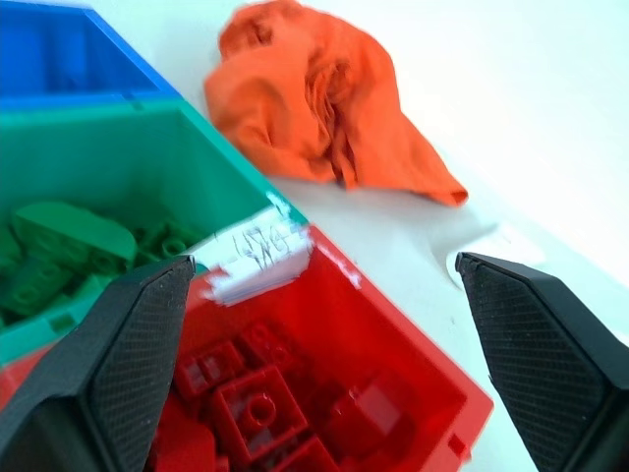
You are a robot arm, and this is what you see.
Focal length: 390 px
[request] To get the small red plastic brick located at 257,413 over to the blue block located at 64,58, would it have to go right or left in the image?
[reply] left
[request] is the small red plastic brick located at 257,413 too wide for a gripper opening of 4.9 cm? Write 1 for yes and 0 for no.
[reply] 0
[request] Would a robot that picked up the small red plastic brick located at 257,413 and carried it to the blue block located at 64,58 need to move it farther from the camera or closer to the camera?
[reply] farther
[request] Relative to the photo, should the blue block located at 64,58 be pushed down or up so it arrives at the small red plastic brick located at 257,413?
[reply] down
